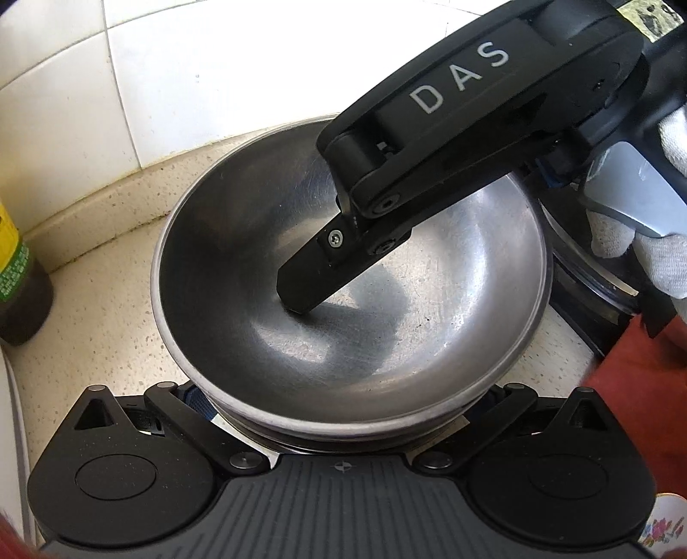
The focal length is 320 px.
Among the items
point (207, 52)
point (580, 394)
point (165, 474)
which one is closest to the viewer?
point (165, 474)

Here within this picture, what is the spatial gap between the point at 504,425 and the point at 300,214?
0.126 m

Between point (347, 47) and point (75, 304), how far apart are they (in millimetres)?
334

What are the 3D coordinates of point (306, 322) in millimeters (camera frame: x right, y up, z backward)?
(-16, -14, -141)

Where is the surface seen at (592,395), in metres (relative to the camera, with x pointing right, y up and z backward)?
(0.074, -0.031, -0.070)

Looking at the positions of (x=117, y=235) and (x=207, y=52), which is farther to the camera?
(x=117, y=235)

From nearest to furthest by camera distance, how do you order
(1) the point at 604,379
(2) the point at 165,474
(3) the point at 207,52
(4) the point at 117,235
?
(2) the point at 165,474, (1) the point at 604,379, (3) the point at 207,52, (4) the point at 117,235

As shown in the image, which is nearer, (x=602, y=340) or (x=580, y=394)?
(x=580, y=394)

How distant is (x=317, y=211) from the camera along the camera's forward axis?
0.512 feet

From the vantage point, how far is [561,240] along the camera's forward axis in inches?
7.63

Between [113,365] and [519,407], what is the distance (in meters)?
0.207

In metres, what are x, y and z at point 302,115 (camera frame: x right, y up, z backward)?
(-0.039, 0.173, -0.281)

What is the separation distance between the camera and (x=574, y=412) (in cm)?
6.7

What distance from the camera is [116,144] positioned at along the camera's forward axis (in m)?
0.197

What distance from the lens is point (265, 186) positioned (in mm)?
138

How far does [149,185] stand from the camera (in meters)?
0.228

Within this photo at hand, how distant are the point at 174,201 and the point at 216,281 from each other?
0.180 m

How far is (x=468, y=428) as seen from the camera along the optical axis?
0.229ft

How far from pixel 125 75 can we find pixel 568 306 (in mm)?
368

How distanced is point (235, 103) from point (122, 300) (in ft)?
0.618

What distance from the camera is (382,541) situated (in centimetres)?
3.9

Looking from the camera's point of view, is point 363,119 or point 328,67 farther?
point 328,67

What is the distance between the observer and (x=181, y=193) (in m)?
0.252
